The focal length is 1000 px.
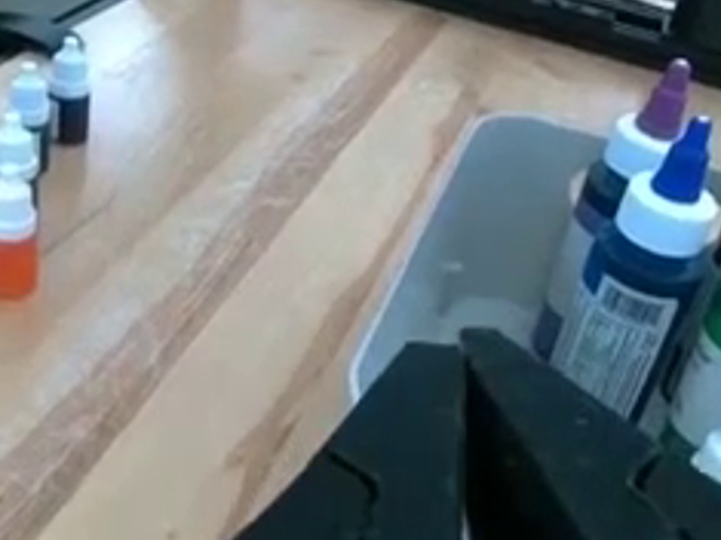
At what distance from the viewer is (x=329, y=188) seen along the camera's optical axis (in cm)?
46.1

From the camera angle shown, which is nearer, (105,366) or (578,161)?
(105,366)

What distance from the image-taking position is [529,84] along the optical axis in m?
0.612

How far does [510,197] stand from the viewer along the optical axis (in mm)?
379

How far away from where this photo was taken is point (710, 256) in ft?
1.007

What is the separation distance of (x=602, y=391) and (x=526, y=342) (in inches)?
2.46

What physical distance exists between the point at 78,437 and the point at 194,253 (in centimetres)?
11.0

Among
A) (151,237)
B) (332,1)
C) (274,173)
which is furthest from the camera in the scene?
(332,1)

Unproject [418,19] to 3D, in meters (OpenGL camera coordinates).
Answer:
(0.040, 0.172, -0.672)

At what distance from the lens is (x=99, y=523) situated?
0.284 metres

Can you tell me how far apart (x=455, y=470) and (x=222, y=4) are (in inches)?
23.45

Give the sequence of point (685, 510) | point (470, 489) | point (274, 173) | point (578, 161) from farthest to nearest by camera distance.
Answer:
point (274, 173)
point (578, 161)
point (470, 489)
point (685, 510)

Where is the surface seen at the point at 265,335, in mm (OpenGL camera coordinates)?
(-35, -23, -366)

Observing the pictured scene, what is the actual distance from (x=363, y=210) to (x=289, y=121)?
87 millimetres

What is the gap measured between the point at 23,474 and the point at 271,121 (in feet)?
0.849

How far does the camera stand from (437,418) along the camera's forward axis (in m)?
0.082

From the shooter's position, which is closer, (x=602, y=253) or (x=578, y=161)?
(x=602, y=253)

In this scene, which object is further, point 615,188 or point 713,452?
point 615,188

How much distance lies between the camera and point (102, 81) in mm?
514

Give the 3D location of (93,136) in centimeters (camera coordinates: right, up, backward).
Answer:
(-12.6, 6.3, -46.4)

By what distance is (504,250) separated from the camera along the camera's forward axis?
39.2 centimetres

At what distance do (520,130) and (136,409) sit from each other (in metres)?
0.168

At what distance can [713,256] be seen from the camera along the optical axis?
1.018ft
